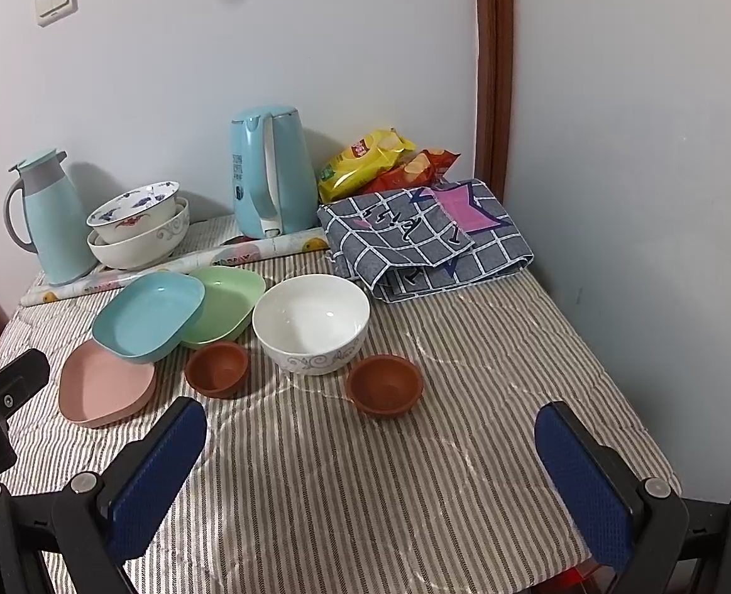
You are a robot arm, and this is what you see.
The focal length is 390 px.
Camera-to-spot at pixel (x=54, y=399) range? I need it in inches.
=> About 14.9 inches
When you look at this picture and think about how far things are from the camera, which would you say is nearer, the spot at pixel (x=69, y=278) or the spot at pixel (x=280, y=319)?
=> The spot at pixel (x=280, y=319)
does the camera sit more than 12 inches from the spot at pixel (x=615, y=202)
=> Yes
